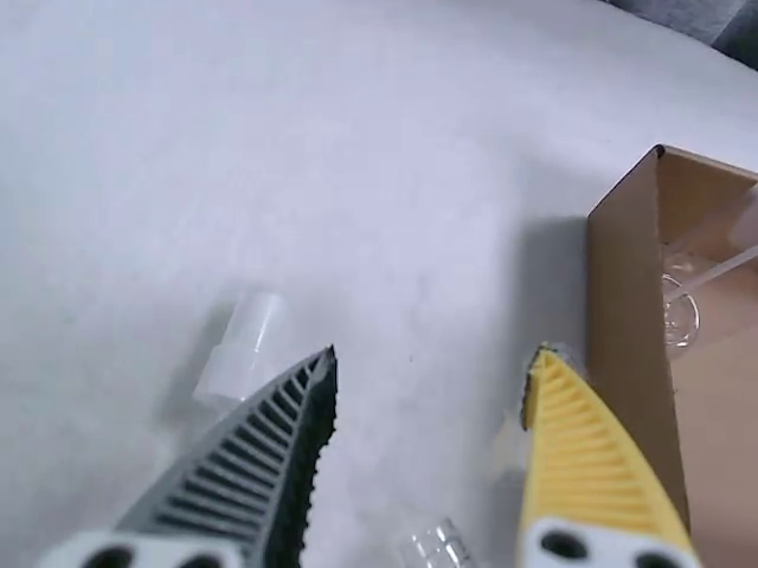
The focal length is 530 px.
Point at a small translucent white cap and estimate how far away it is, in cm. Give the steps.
Location: (245, 360)
Edges: (224, 405), (279, 298)
Size in pixels = sqrt((279 - 224)^2 + (405 - 298)^2) = 120 px
Real size: about 4.4 cm
Depth = focal length * real size / size in pixels = 530 * 4.4 / 120 = 19.4 cm
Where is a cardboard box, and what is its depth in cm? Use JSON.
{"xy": [688, 411], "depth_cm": 21.1}
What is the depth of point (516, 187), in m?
0.257
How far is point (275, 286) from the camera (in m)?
0.205
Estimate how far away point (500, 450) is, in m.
0.191
